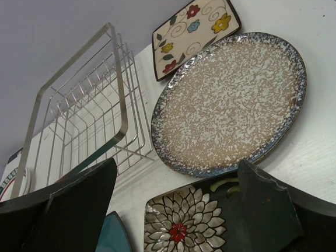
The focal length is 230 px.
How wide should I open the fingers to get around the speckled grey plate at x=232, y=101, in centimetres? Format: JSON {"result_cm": 26.6}
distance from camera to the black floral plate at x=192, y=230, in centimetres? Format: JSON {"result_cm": 31.4}
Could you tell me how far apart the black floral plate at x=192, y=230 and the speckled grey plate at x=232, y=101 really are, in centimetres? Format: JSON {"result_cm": 20.7}
